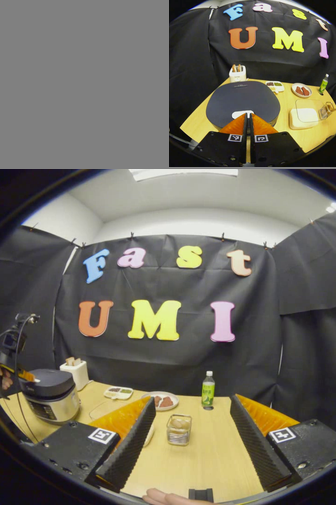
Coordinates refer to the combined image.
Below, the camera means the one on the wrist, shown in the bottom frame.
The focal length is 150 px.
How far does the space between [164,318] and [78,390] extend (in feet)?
2.519

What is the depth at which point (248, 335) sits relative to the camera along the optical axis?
90.3 centimetres

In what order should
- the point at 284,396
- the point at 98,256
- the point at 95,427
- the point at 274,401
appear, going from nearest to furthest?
the point at 95,427 → the point at 284,396 → the point at 274,401 → the point at 98,256

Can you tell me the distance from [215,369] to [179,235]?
124.2 centimetres

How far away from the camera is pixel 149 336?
3.291 ft

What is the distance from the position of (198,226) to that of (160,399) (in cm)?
160.0

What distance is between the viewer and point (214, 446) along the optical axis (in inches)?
14.26

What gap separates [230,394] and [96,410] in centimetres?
84.5

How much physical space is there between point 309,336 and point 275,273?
24.57 inches

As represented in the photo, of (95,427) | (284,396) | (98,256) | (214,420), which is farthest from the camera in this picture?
(98,256)

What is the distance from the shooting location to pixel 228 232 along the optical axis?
974 millimetres

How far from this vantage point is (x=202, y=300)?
3.172 feet

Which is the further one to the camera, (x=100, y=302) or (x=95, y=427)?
(x=100, y=302)

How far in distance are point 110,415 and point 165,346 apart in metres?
0.885

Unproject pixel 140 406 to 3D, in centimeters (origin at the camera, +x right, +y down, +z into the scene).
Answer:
(-2.7, 7.2, 12.4)

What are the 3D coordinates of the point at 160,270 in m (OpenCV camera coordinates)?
(-0.075, -0.545, 1.006)

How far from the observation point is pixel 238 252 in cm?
92.2

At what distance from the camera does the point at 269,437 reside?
0.172 feet

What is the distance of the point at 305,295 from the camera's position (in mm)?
586

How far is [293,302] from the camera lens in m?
0.709

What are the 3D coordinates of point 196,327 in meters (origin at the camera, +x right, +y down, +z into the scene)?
(0.184, -0.074, 0.958)

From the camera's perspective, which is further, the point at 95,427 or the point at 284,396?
the point at 284,396

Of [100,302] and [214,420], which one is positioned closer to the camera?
[214,420]
